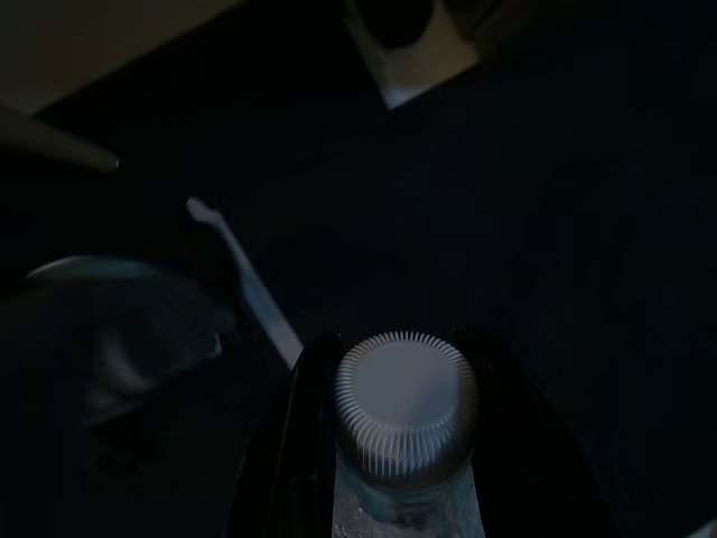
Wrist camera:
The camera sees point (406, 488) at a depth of 7.8 centimeters.
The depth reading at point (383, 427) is 7.8 centimeters.
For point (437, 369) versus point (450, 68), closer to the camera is point (437, 369).
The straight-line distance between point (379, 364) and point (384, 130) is 56.3 centimeters.
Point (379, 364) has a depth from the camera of 8.9 centimeters.
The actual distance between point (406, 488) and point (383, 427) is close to 1.1 centimeters.
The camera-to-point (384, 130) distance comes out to 61.5 centimeters.
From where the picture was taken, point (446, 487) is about 8.0 centimeters away.
